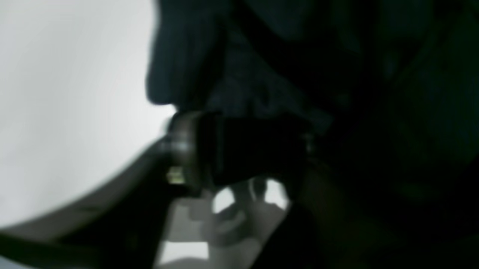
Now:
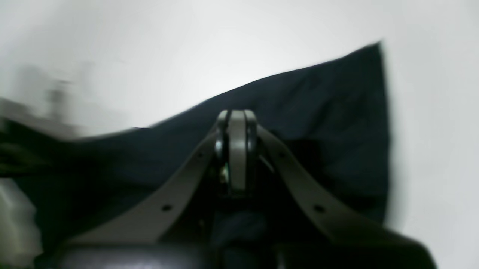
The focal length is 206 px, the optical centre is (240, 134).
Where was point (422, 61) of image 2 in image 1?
out of view
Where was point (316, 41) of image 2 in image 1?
out of view
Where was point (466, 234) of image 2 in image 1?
out of view
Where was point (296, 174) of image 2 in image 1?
on the gripper
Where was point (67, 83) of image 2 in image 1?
out of view
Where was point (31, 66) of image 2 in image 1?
out of view
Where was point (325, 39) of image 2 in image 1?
out of view
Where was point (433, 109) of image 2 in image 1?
out of view
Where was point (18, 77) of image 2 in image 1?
out of view
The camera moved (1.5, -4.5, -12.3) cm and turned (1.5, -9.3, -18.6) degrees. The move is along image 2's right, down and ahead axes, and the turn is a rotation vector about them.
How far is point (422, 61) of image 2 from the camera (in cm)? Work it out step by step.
Match in image 1: out of view, so can't triangulate
Depth ≈ 21.5 cm
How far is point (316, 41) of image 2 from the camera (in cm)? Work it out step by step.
Match in image 1: out of view, so can't triangulate
Depth ≈ 22.7 cm
